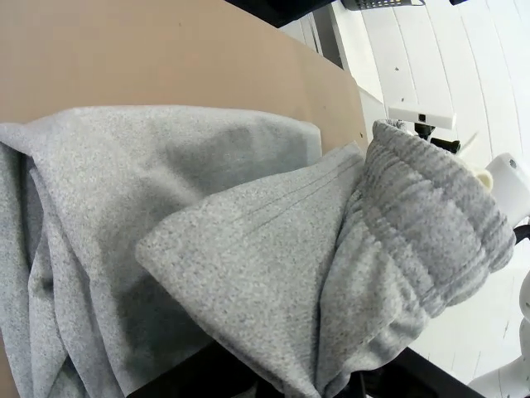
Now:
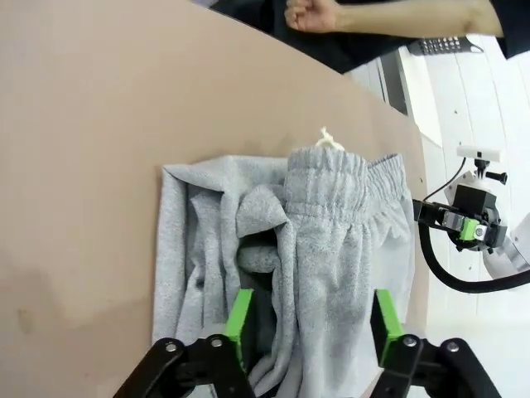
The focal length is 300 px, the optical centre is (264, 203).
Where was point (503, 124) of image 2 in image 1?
[448, 80]
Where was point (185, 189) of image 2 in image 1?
[15, 154]
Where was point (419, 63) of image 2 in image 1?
[355, 17]
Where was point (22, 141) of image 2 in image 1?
out of view
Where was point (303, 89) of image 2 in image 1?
[197, 25]
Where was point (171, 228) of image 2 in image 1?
out of view
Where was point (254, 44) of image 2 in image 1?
out of view
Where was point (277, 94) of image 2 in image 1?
[158, 30]
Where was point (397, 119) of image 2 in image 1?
[328, 69]
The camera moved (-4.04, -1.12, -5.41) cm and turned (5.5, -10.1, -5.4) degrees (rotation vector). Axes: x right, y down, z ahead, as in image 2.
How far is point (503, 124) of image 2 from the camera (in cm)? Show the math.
In image 1: (448, 80)
Lens distortion: too large to triangulate
Depth ≈ 121.7 cm
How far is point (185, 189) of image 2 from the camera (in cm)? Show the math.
In image 1: (15, 154)
Lens distortion: too large to triangulate
Depth ≈ 16.6 cm
